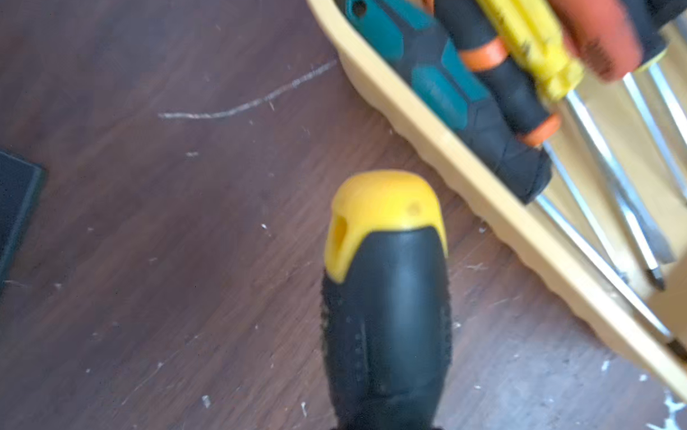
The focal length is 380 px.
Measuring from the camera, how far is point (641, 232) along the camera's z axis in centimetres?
16.0

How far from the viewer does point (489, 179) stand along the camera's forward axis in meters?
0.102

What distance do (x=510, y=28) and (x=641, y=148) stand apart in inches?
3.54

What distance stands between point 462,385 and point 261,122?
14.2 centimetres

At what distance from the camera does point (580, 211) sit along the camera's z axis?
0.535 feet

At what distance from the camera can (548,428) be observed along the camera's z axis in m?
0.163

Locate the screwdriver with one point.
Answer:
(385,311)

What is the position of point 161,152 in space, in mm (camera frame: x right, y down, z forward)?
(-77, -24, 172)

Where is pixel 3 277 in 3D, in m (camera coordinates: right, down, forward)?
(-0.139, 0.024, 0.171)

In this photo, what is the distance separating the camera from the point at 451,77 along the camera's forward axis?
139 millimetres

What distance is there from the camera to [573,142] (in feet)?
0.538

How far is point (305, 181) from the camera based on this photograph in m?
0.170

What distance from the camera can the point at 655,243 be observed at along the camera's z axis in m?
0.158

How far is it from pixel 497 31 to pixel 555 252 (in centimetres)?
8.7

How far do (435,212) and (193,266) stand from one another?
0.135 m
